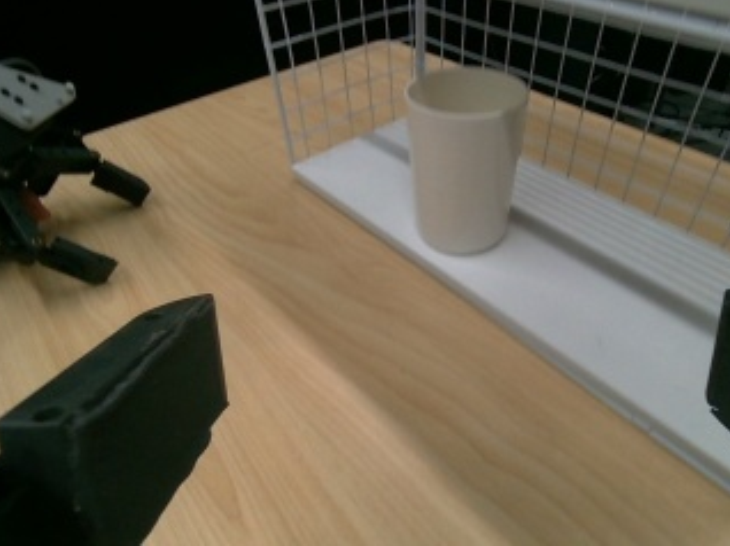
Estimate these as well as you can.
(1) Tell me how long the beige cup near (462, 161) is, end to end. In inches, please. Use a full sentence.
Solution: The object referred to as the beige cup near (462, 161) is roughly 4.7 inches long.
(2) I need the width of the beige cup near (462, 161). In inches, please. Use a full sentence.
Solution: Side to side, the width of the beige cup near (462, 161) is about 2.5 inches.
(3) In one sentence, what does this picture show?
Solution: It shows a gripper's view of a light-coloured cup on a white wire rack on a wooden tabletop, with another black robot gripper off to the left.
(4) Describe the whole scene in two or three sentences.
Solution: A plain off-white cup stands on the white base of a wire rack, which sits on a light wood-grain table. Black gripper fingers reach in from the left and right edges of the picture, and another black robotic gripper is at the upper left. The background is dark.
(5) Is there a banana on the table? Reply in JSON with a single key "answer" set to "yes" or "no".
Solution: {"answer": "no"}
